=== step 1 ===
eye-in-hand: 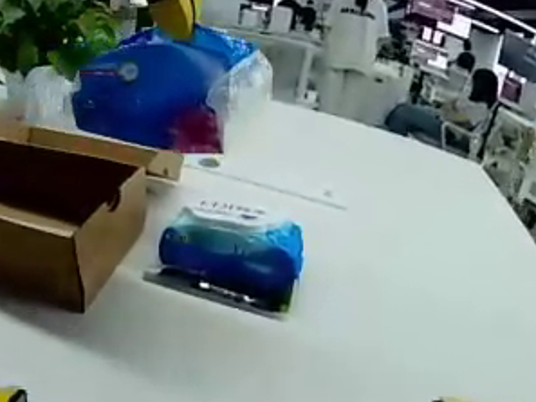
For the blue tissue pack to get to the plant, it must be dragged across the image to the left.
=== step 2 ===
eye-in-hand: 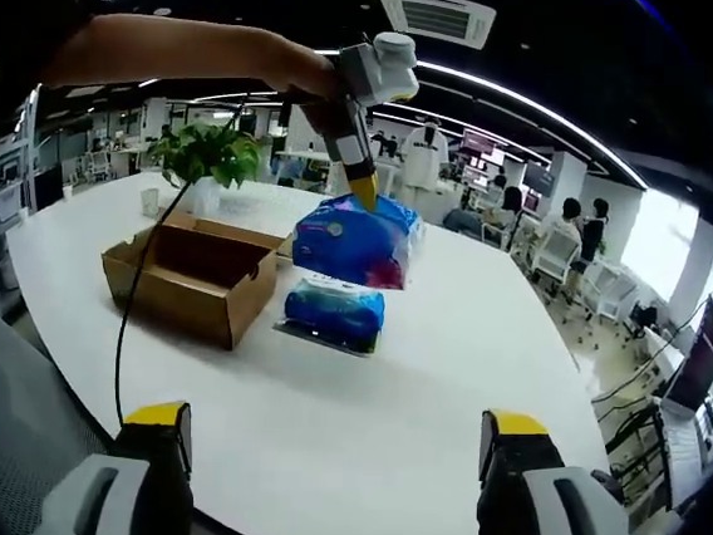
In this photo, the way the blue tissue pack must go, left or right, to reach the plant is left.
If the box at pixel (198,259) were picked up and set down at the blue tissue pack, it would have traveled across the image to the right.
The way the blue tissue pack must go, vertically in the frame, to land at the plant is up.
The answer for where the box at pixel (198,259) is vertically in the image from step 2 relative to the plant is down.
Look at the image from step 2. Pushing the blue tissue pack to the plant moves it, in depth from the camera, farther
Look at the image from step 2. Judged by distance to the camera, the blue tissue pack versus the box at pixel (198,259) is closer.
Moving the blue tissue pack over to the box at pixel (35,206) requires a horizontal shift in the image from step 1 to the left.
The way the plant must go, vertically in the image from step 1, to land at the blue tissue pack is down.
